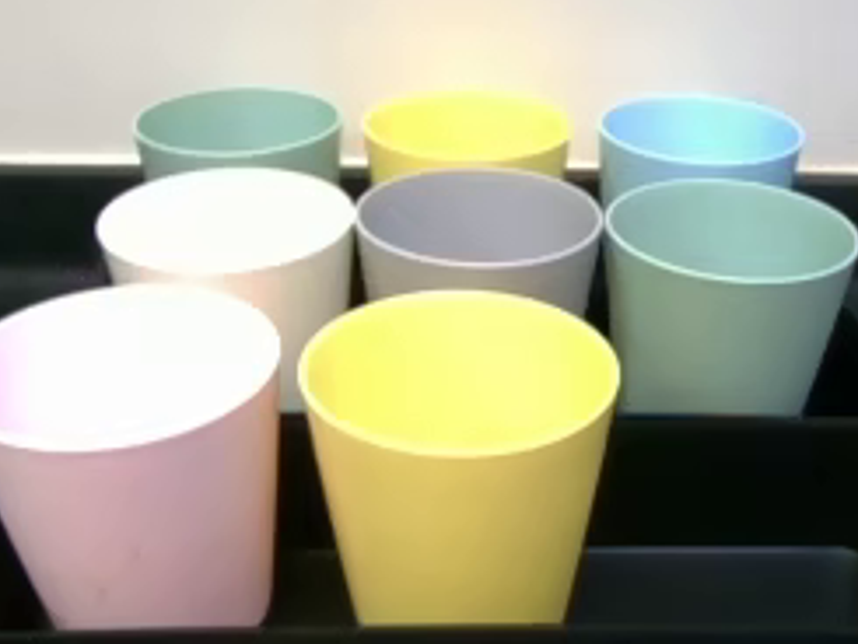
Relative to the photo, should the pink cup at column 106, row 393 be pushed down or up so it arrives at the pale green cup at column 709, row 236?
up

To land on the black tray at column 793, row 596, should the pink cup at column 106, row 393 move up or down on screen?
down

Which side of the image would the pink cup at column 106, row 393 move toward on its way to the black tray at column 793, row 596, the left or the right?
right

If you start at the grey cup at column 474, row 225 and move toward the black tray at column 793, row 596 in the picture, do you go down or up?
down

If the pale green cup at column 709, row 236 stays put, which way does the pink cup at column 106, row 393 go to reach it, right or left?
right

